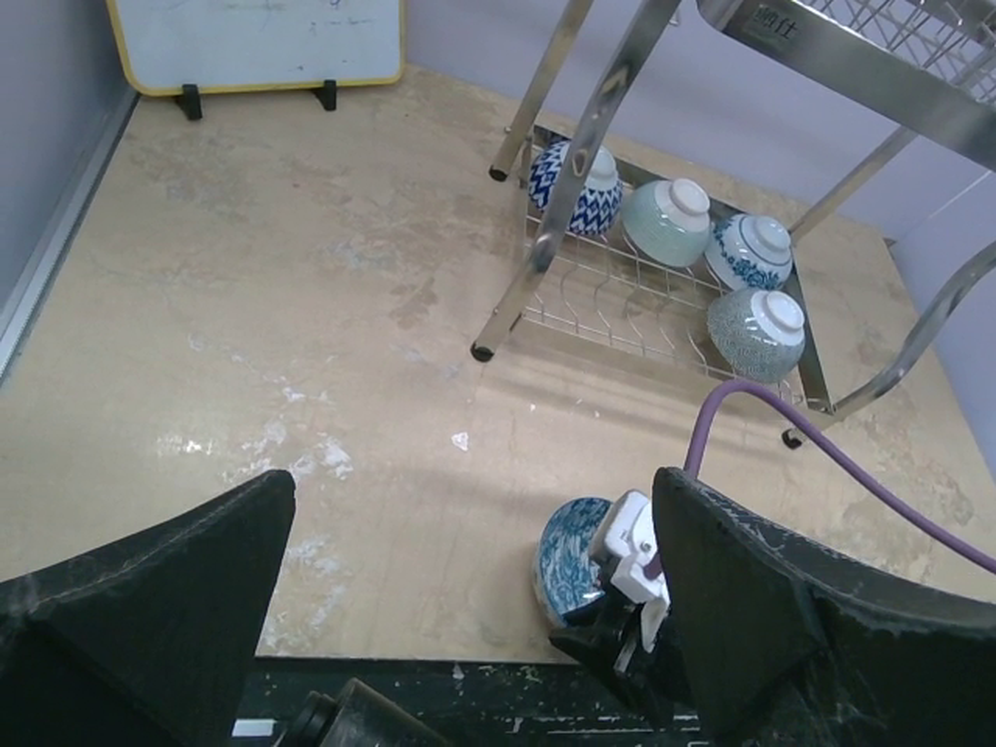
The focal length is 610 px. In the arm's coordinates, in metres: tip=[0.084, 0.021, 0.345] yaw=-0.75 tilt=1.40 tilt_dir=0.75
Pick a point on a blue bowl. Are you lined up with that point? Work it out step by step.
Blue bowl: pixel (565, 575)
Where the gripper would land if it went straight down: (311, 657)
Offset right in the picture ≈ 0.191 m
Offset up in the picture ≈ 0.070 m
Picture right, in the arm's axes = (cos(yaw), sin(yaw)) = (cos(-0.75), sin(-0.75)) = (0.732, -0.682)
Picture up, in the arm's axes = (-sin(yaw), cos(yaw)) = (0.682, 0.732)
Move = offset right · picture right + offset up · picture up = 0.191 · (0.732, -0.682) + 0.070 · (0.682, 0.732) = (0.188, -0.079) m
New position = tip + move = (0.084, 0.021) + (0.188, -0.079) = (0.272, -0.058) m
Distance to move = √(0.188² + (-0.079)²) = 0.204 m
Lined up (within 0.02 m)? 0.204 ≥ 0.02, so no
